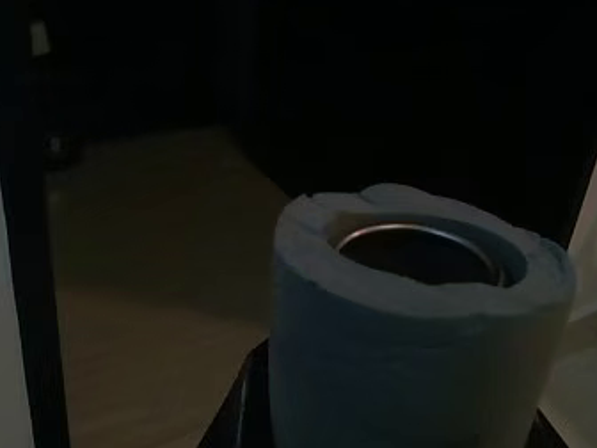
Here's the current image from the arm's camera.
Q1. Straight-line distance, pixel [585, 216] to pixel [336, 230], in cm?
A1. 106.0 centimeters

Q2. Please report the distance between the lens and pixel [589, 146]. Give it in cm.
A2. 95.9 centimeters

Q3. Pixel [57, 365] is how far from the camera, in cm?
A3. 63.3 centimeters

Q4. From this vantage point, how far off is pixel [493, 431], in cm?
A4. 5.8 centimeters

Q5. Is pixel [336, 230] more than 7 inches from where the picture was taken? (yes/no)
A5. no

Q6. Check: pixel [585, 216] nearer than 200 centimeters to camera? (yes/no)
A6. yes

